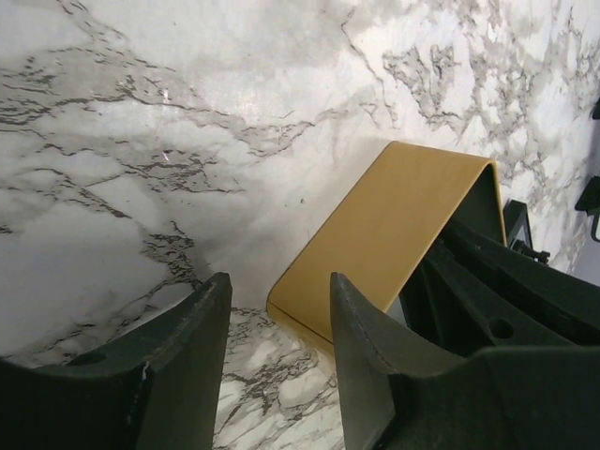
Identify whichever of the surface at (x=463, y=428) and the surface at (x=502, y=62) lies farther from the camera.
the surface at (x=502, y=62)
Measure the straight-line distance from the surface at (x=457, y=195) to the surface at (x=502, y=62). [meters] No need to be exact.
about 0.16 metres
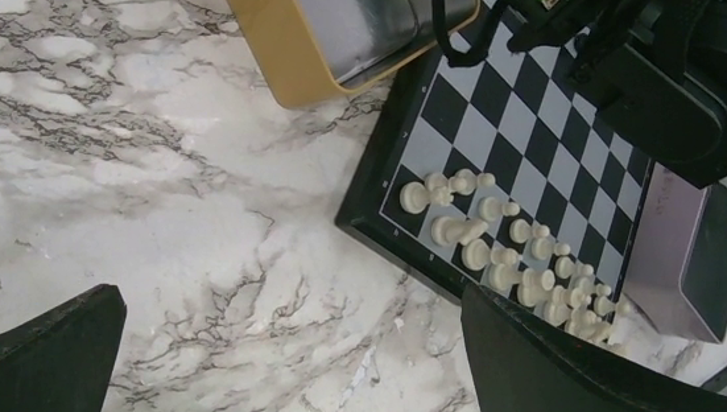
Identify whichever of the surface at (x=702, y=101) and the surface at (x=701, y=270) lies farther from the camera.
the surface at (x=701, y=270)
Measure the straight-line distance from the surface at (x=688, y=77) to the surface at (x=322, y=61). [meters] No need to be exact.
about 0.14 metres
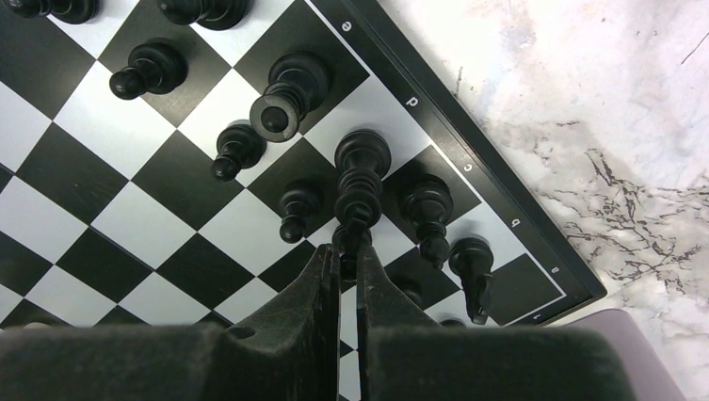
Identify whichever of the surface at (x=681, y=361) and the surface at (x=627, y=63) lies farther from the camera.
the surface at (x=681, y=361)
Measure the straight-line distance from the surface at (x=681, y=361) to the surface at (x=90, y=315). [meters] No need to be exact.
about 0.31 metres
